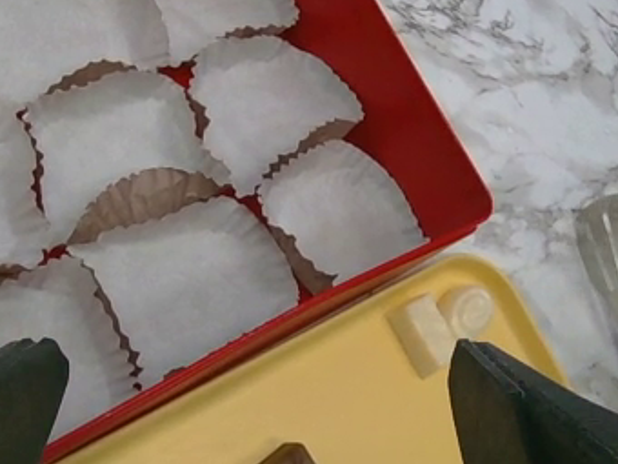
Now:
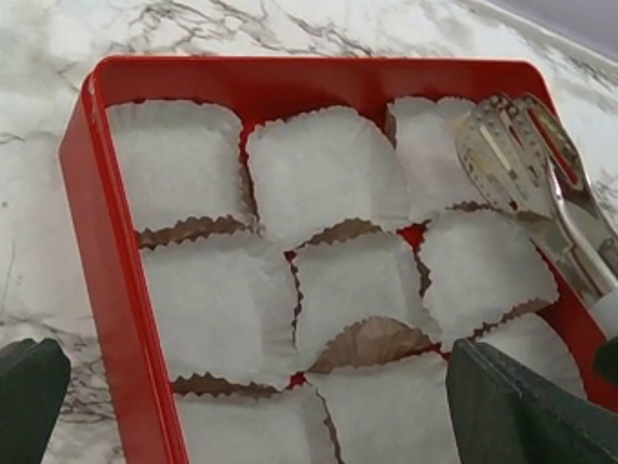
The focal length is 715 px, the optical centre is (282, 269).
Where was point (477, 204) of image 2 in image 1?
[253, 29]
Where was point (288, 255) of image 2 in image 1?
[20, 114]
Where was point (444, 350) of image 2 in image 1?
[240, 195]
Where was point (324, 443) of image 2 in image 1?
[101, 320]
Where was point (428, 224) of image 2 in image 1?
[196, 59]
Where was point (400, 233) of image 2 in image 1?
[164, 73]
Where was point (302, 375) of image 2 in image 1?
[63, 249]
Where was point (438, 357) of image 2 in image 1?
[234, 204]
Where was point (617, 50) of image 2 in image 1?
out of view
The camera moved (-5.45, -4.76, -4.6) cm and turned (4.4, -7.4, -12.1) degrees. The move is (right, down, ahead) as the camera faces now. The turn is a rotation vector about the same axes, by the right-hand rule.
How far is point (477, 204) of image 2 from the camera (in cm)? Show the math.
Match in image 1: (253, 29)
Lens distortion: small
Corrected for the turn = (253, 29) rotated by (-4.4, 7.4, 12.1) degrees = (389, 96)
Shift in y = 96 - 204 = -108 px
Pixels from centre = 96 - 269 = -173 px
Depth = (focal length · move down - pixels from centre · move ahead) / shift = (715 · (-4.76) - (-173) · (-4.6)) / (-108) = (-3403.4 - 795.8) / (-108) = -4199.2 / (-108) = 38.9 cm
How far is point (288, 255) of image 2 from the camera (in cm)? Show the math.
Match in image 1: (20, 114)
Lens distortion: small
Corrected for the turn = (20, 114) rotated by (-4.4, 7.4, 12.1) degrees = (153, 135)
Shift in x = 153 - 288 = -135 px
Pixels from centre = 153 - 282 = -129 px
Depth = (focal length · move right - pixels from centre · move ahead) / shift = (715 · (-5.45) - (-129) · (-4.6)) / (-135) = (-3896.75 - 593.4) / (-135) = -4490.15 / (-135) = 33.3 cm
